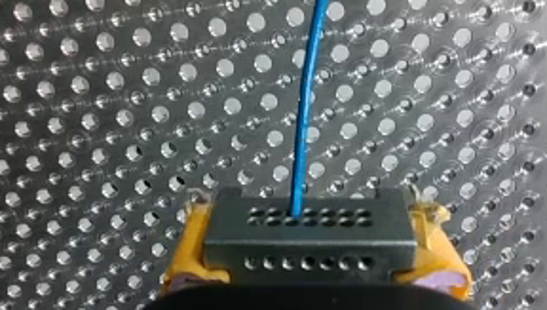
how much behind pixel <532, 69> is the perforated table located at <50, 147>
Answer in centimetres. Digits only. 5.4
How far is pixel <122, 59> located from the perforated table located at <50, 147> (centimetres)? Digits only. 6.9
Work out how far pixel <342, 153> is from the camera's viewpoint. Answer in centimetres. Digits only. 30.5
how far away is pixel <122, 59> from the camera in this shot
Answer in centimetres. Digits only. 30.9
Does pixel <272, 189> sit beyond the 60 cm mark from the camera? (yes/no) no
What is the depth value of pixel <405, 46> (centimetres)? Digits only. 28.3
